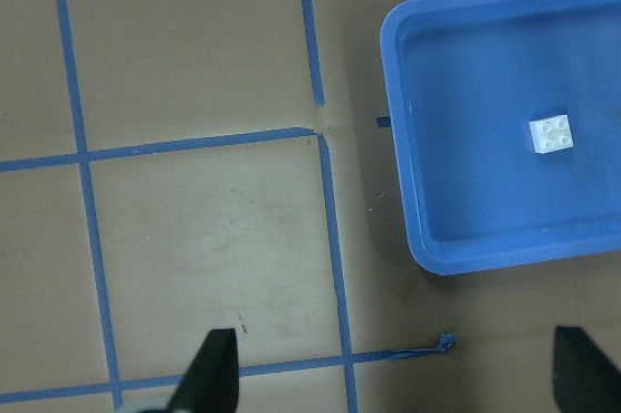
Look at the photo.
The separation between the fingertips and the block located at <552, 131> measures 389 mm.
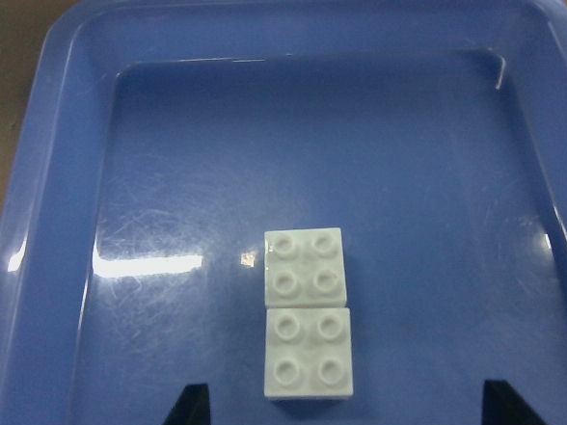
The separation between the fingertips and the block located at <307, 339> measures 24 mm.
